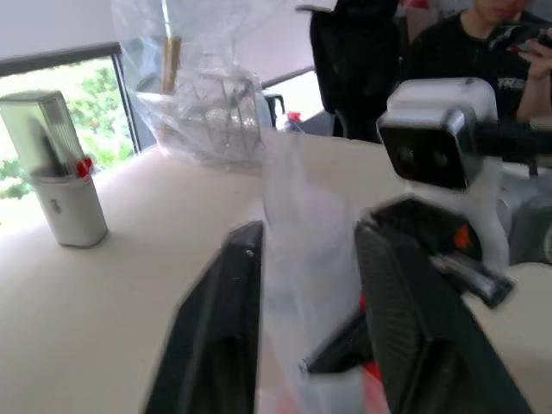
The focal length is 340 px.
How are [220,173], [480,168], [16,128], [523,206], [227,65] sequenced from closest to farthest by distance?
1. [480,168]
2. [523,206]
3. [16,128]
4. [227,65]
5. [220,173]

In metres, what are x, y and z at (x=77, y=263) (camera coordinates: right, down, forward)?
(-0.243, 0.067, 0.413)

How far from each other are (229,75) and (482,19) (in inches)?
33.66

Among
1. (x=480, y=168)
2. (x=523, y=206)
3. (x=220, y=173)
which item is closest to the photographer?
(x=480, y=168)

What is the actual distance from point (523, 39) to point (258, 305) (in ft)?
3.611

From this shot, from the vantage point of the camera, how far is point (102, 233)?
448 mm

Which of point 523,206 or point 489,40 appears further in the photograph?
point 489,40

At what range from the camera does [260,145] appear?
0.582 meters

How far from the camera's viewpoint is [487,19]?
93.8cm

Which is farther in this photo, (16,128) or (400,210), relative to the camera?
(16,128)

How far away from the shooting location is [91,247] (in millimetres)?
439

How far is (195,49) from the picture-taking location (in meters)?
0.489

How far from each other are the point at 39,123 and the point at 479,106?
40.2 cm

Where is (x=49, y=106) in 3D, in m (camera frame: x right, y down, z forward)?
(-0.235, -0.106, 0.350)

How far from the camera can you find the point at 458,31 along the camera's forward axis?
990 mm

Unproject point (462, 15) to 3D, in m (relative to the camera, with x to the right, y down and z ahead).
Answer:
(0.550, -0.572, 0.993)

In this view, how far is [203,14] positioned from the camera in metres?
0.476

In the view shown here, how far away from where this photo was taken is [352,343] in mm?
124

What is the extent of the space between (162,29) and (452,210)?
473 millimetres

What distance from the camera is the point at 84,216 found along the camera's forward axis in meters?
0.418

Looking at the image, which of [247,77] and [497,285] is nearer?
[497,285]

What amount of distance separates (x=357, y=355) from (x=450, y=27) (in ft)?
3.856

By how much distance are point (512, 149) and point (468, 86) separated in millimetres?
33
